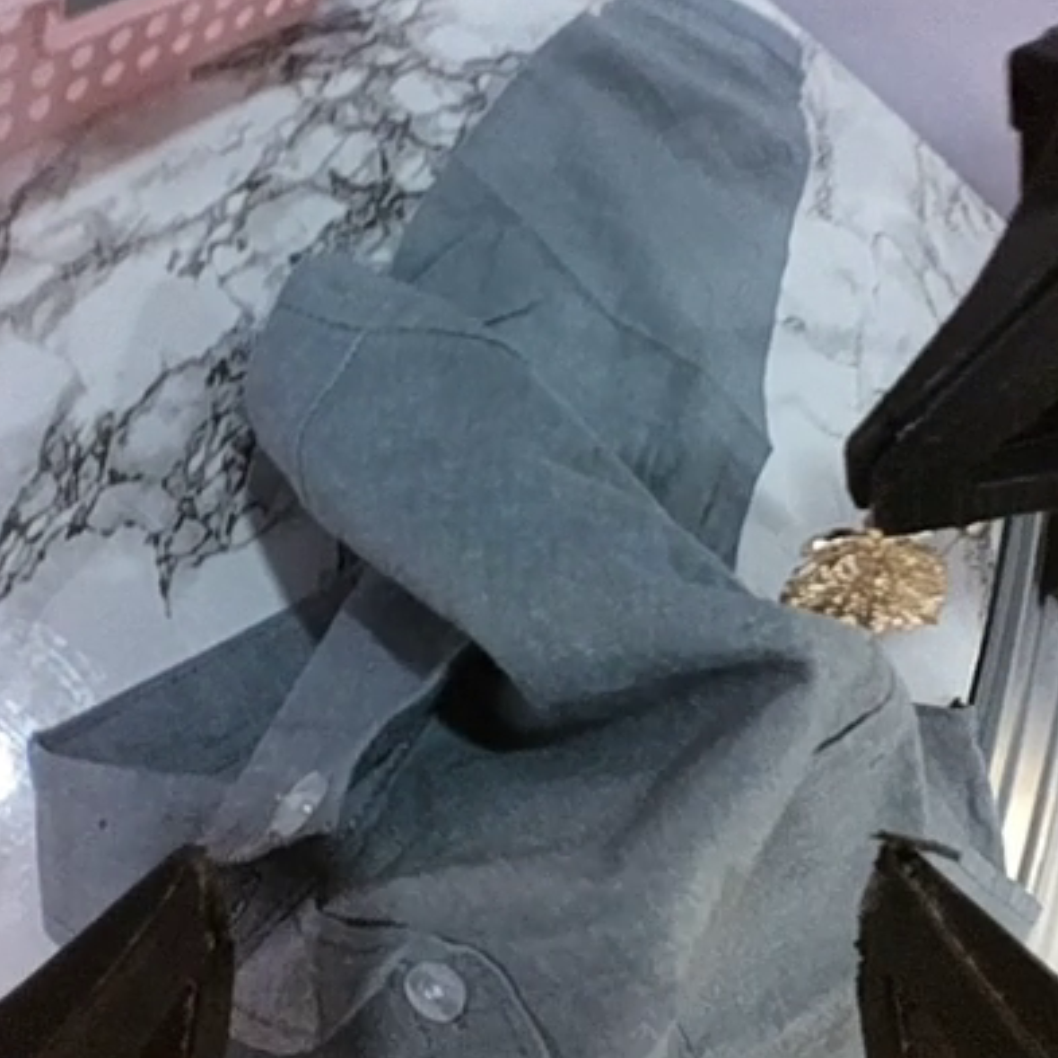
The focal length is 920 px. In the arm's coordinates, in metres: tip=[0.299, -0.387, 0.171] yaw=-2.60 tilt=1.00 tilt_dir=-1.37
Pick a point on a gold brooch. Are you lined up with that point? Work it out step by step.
Gold brooch: at (868, 577)
Going straight down, the gripper lands at: (271, 879)
Error right in the picture ≈ 0.060 m
Error up in the picture ≈ 0.048 m
Picture right, in the arm's axes = (cos(yaw), sin(yaw)) = (cos(-2.60), sin(-2.60)) = (-0.857, -0.516)
Picture up, in the arm's axes = (-sin(yaw), cos(yaw)) = (0.516, -0.857)
Move = error right × picture right + error up × picture up = 0.060 × (-0.857, -0.516) + 0.048 × (0.516, -0.857) = (-0.027, -0.072) m
New position = tip + move = (0.299, -0.387) + (-0.027, -0.072) = (0.272, -0.459) m
Distance to move = √((-0.027)² + (-0.072)²) = 0.077 m
Lined up (within 0.02 m)? 0.077 ≥ 0.02, so no
